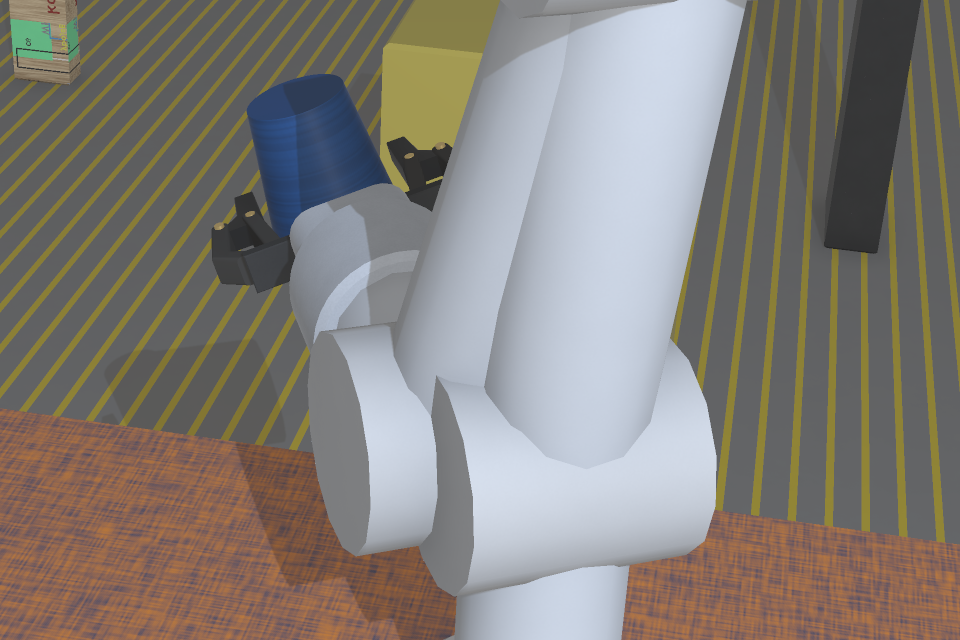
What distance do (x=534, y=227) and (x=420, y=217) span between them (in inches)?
7.90

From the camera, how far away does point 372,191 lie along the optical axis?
31.32 inches

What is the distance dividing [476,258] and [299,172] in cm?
30.1

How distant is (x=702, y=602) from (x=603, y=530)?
21.0 centimetres

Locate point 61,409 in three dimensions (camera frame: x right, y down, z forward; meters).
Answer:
(-0.473, 0.101, 2.114)

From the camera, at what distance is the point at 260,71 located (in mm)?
3032

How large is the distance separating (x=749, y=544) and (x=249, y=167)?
76.68 inches

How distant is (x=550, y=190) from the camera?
0.536 meters

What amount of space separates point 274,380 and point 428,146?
0.669 meters

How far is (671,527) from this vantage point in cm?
61.7

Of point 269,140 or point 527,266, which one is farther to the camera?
point 269,140

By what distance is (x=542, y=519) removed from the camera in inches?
23.45

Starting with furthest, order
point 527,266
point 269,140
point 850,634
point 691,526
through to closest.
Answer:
point 269,140, point 850,634, point 691,526, point 527,266

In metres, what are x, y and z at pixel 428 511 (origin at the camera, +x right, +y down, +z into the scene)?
(-0.017, 0.064, 0.624)

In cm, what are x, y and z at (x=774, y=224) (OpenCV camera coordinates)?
(41.4, -13.4, 263.1)

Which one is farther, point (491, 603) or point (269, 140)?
point (269, 140)

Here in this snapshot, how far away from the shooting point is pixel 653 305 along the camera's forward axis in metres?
0.562

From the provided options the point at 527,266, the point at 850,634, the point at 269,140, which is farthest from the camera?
the point at 269,140

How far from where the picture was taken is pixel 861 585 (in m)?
0.818

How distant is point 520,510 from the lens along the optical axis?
1.942ft

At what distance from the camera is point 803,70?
3161 mm

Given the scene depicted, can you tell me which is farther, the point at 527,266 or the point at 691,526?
the point at 691,526

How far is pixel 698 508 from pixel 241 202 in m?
0.332
